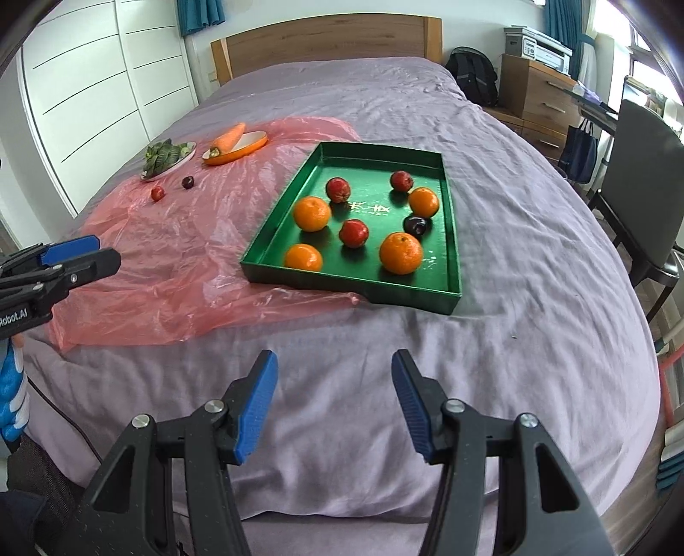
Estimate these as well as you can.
Does the orange located at (400, 249) measure narrower than 8cm? Return a boolean.
=> True
Does moving the green tray located at (367, 159) to where the orange located at (400, 249) is mean moving it farther from the camera or closer to the camera?
=> closer
How do I get the orange located at (400, 249) to the location of the dark purple fruit located at (414, 224)? Answer in camera directions: left/right, up/down, forward/back. (Unit: cm) Count right and up and forward as positive.
=> [+2.8, +3.6, +4.0]
Vertically in the frame, which direction is the orange located at (400, 249) from the green tray located at (367, 159): down or up?
=> down
